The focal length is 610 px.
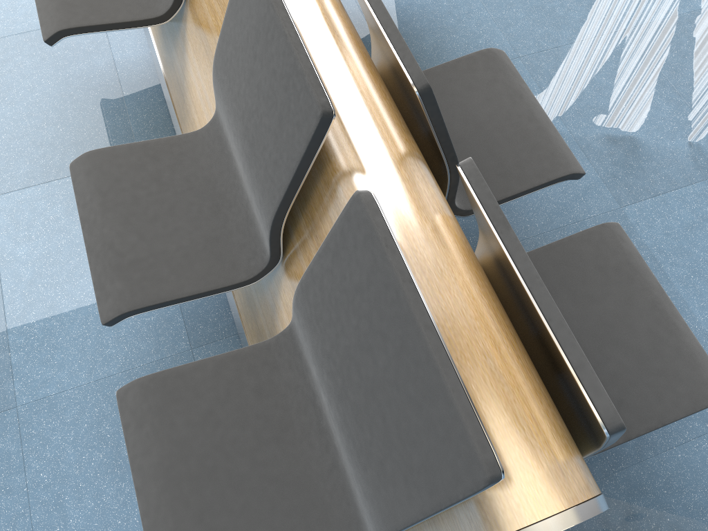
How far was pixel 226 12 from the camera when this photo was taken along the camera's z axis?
1.39 m

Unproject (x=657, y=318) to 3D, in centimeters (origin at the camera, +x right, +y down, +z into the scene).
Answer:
(71, 12, 144)

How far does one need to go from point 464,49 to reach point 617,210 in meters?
0.87

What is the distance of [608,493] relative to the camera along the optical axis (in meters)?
1.65

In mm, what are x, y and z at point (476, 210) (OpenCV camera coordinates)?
(223, -100, 1120)

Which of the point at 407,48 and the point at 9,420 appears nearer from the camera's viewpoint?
the point at 407,48

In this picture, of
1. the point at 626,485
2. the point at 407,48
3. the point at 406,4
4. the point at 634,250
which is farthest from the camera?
the point at 406,4

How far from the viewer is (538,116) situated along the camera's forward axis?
172 cm

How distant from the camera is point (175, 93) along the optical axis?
2.12m

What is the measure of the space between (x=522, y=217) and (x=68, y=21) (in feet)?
5.05

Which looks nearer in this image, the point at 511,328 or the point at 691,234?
the point at 511,328

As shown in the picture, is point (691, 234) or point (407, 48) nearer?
point (407, 48)

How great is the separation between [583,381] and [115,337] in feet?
4.57

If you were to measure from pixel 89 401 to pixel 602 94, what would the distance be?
2.06 m

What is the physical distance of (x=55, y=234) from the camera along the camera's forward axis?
196 cm

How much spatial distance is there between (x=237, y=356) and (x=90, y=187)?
23.5 inches

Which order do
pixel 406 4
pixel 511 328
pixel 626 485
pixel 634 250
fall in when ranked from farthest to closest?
pixel 406 4
pixel 626 485
pixel 634 250
pixel 511 328

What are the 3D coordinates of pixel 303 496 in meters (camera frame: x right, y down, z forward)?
(-0.10, 0.47, 1.26)

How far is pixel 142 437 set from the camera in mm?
1279

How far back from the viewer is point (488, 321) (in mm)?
1017

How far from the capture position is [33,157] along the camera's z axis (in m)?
2.09

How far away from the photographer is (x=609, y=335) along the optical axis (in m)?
1.43

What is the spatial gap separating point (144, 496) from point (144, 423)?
0.15 metres
